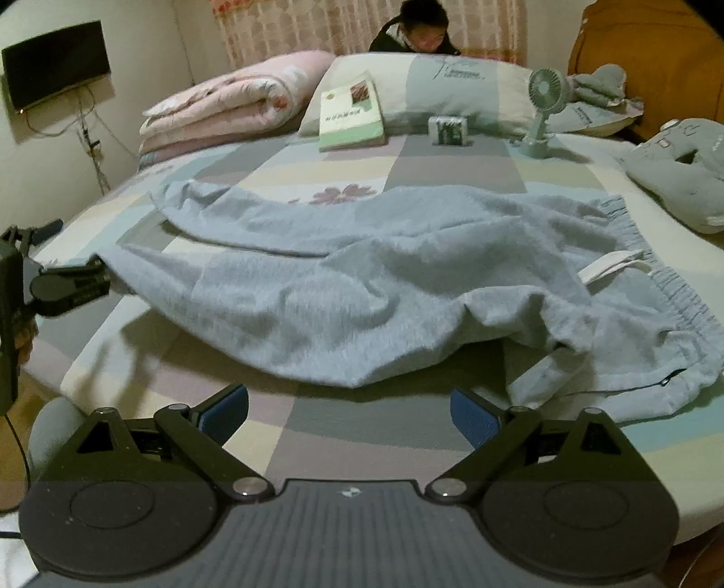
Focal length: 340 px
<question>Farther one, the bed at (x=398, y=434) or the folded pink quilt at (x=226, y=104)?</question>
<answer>The folded pink quilt is deeper.</answer>
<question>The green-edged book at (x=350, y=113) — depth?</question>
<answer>76.5 centimetres.</answer>
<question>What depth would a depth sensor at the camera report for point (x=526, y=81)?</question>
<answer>Depth: 69.4 centimetres.</answer>
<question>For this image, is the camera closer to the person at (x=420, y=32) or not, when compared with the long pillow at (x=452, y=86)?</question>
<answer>No</answer>
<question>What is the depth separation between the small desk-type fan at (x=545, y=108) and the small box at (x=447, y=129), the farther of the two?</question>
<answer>My estimate is 13.1 centimetres.</answer>
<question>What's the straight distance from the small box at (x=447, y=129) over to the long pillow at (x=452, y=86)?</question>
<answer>18.1 centimetres or so.</answer>
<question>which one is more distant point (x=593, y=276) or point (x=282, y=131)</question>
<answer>Farther: point (x=282, y=131)</answer>
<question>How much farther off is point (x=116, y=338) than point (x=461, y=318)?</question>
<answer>About 15.2 centimetres further away.</answer>
